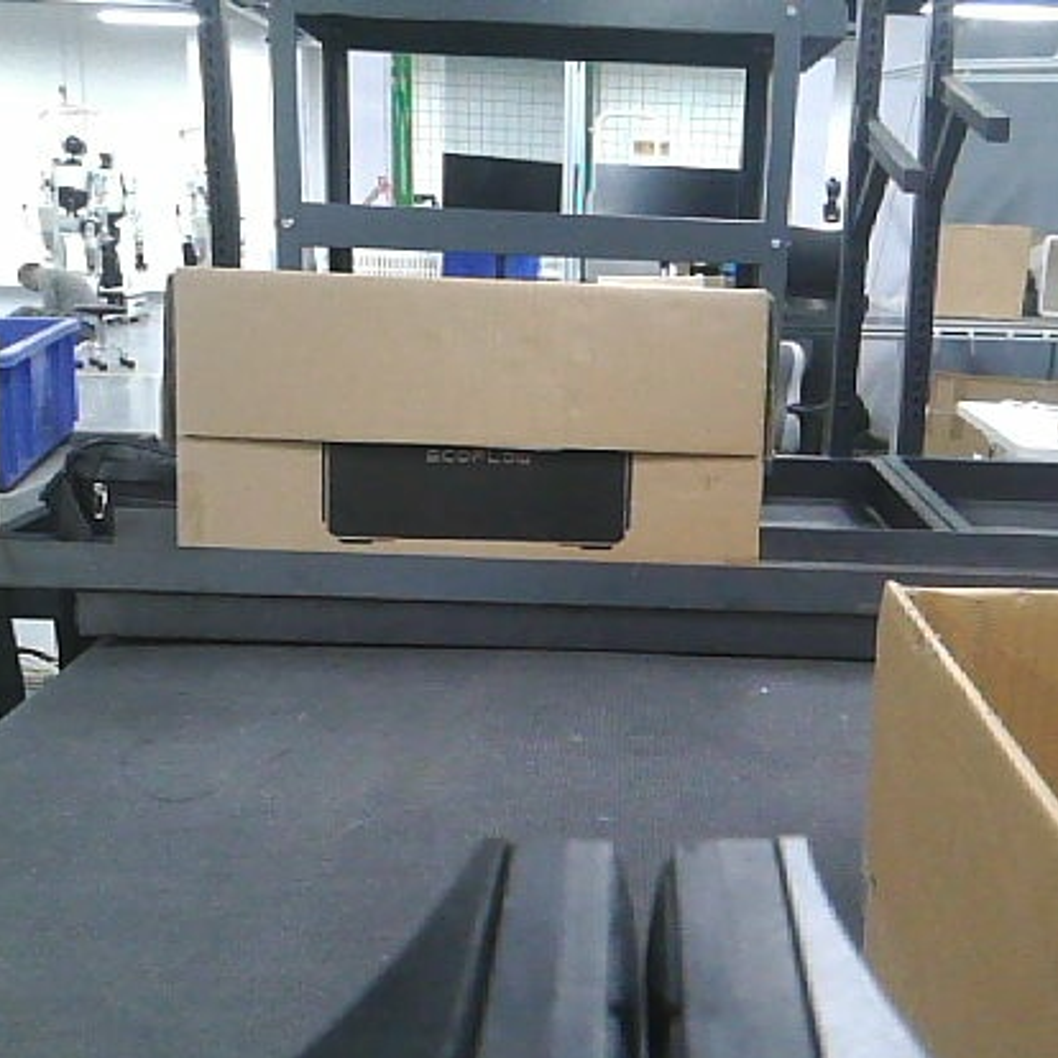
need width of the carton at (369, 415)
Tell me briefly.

In reality, the carton at (369, 415) is 210 mm wide.

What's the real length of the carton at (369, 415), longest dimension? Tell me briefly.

The actual length of the carton at (369, 415) is close to 446 mm.

